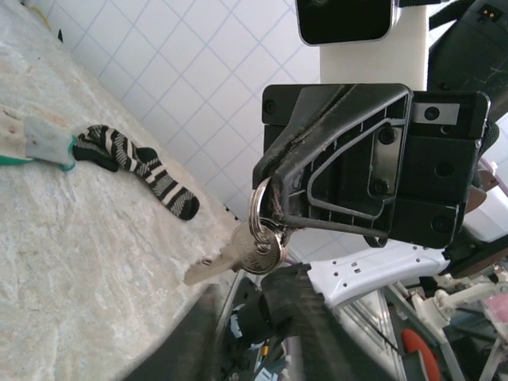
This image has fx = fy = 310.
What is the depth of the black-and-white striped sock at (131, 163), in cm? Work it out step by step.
True size ≈ 23.0 cm
Endpoints: (81, 135), (199, 202)
Apparent size = √((199 - 81)² + (202 - 135)²) = 136 px
Depth = focal length × true size / apparent size = 310 × 23.0 / 136 = 52.4 cm
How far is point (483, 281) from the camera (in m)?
1.149
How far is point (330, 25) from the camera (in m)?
0.140
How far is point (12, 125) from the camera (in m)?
0.399
